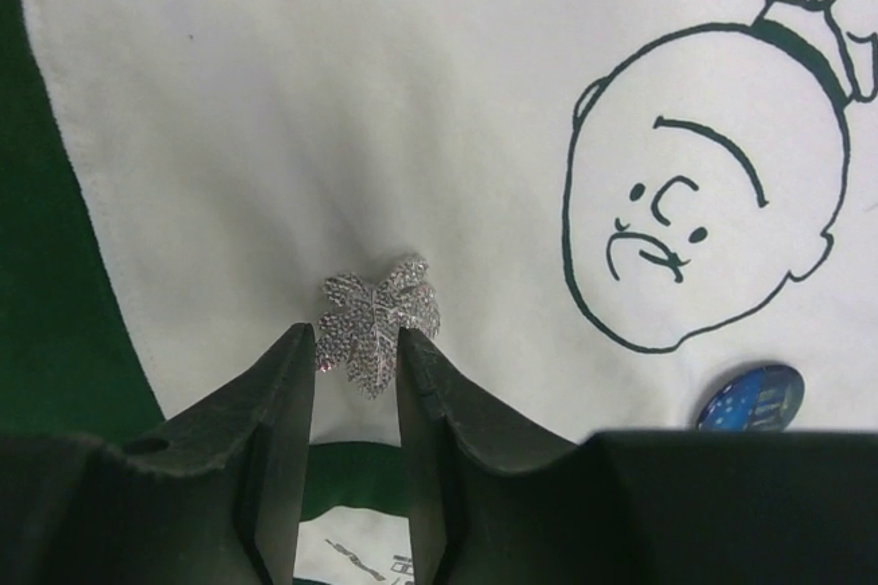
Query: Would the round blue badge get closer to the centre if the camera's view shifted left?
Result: no
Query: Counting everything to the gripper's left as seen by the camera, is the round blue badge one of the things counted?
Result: no
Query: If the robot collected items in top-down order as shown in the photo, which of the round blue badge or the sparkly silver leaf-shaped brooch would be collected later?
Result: the round blue badge
